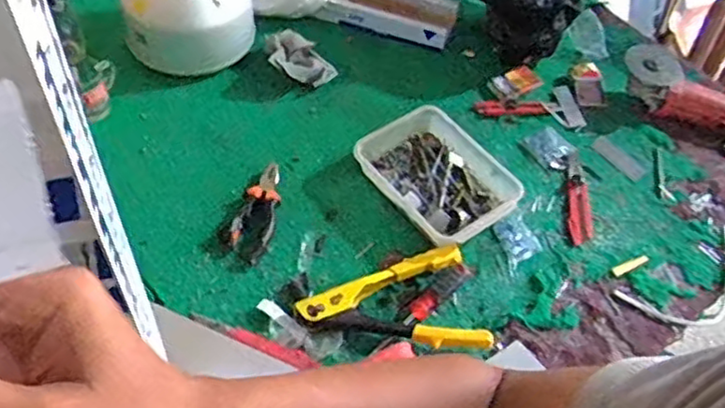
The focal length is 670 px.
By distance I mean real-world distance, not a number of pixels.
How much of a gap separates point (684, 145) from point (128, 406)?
3.714ft

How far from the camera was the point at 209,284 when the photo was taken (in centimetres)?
91.9

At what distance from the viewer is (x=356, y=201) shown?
103.3cm

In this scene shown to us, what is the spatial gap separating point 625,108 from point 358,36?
504mm

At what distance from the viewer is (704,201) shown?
1.101m

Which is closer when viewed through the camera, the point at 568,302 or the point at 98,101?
the point at 568,302

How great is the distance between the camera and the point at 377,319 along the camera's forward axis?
2.937 feet

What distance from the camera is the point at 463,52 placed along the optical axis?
1.268 m

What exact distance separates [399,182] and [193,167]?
32.5cm

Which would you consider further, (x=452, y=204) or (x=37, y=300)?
(x=452, y=204)

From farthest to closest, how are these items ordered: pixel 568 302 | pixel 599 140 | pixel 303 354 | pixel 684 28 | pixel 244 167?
pixel 684 28
pixel 599 140
pixel 244 167
pixel 568 302
pixel 303 354

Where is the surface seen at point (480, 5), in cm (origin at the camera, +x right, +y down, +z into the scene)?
(21.4, -36.3, 122.8)

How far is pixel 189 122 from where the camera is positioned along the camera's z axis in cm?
110.7

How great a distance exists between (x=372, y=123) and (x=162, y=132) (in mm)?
345

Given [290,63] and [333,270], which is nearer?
[333,270]

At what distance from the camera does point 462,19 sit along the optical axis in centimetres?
125.2

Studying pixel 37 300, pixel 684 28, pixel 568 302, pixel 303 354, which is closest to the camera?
pixel 37 300

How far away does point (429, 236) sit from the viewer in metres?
0.968

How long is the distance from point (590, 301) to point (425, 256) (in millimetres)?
241

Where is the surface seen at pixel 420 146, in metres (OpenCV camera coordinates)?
(0.092, -0.093, 1.084)

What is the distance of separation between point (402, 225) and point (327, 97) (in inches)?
11.23

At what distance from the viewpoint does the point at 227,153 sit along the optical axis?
107.2cm

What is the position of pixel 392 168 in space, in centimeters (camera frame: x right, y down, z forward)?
(4.6, -5.5, 105.7)
